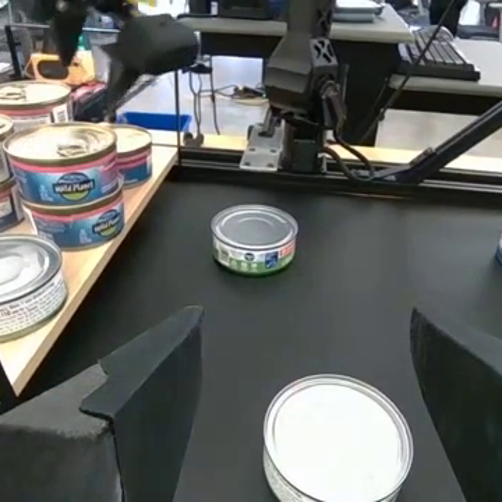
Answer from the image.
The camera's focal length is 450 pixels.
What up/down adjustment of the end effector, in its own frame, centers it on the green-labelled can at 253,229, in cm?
It's 7cm down.
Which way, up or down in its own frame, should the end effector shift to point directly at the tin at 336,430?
The gripper should go down.
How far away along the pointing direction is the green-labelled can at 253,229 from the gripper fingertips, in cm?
Around 33cm forward.
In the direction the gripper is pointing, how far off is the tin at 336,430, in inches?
Roughly 5in ahead of the tips.
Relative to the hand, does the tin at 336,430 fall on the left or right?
Right, I think.
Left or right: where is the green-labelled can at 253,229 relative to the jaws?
It's left for the green-labelled can at 253,229.
